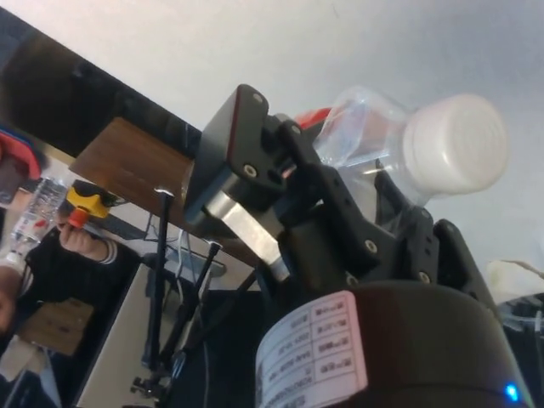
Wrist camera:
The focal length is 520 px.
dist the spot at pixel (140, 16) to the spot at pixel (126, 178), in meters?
0.600 meters

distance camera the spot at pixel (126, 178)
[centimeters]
105.4 centimeters

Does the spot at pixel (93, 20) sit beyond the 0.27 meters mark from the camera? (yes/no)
Yes

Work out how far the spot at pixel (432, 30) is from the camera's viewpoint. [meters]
0.385 meters

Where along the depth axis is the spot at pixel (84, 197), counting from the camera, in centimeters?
124.4 centimeters

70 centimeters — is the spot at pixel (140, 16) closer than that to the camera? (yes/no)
Yes

